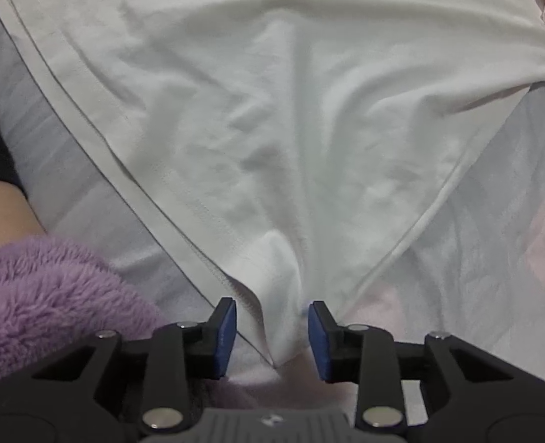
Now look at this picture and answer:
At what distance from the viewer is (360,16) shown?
0.212 metres

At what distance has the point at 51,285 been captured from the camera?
112 millimetres

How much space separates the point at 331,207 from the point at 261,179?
0.042 metres

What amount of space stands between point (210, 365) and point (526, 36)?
316 millimetres

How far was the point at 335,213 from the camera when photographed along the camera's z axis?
20.1cm

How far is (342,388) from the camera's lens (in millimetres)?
193

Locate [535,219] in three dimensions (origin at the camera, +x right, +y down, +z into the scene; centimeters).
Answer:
(18.1, -0.1, 20.8)

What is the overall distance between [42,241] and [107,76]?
0.120m

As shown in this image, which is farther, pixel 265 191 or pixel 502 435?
pixel 265 191

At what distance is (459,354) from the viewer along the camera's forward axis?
78 mm

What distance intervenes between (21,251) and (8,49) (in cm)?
19.4

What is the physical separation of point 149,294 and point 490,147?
234mm

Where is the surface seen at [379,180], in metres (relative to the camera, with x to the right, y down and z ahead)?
(0.062, -0.024, 0.206)

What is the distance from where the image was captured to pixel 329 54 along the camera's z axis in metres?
0.212

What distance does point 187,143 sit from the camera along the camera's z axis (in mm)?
206

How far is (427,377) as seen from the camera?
80 mm

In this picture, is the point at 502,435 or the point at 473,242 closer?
the point at 502,435

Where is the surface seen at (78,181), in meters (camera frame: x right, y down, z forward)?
(-0.119, -0.025, 0.204)

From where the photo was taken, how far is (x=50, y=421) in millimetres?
48

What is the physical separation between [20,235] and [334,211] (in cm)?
17.0

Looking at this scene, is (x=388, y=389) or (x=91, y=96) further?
(x=91, y=96)
